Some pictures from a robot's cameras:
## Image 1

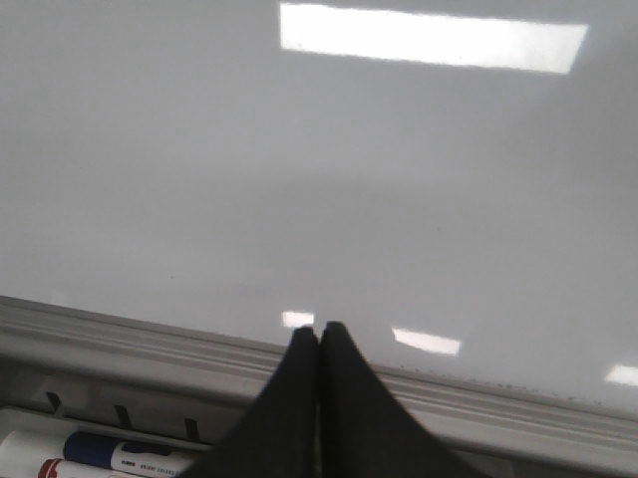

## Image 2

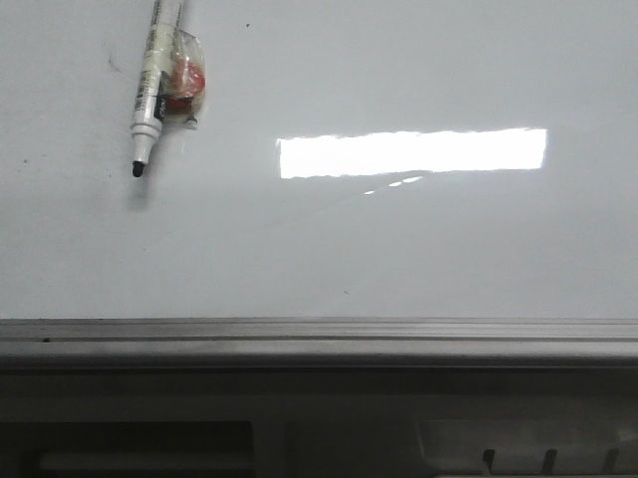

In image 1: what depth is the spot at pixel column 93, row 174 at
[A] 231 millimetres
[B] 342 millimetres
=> A
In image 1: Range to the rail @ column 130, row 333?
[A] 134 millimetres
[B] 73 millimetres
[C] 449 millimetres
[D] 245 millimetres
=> D
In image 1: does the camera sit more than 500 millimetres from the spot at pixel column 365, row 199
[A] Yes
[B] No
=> B
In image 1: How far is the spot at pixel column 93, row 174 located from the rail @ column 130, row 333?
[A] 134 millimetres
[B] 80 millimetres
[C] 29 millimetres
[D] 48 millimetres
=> B
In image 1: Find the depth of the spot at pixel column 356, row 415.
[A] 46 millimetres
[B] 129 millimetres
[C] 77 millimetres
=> C
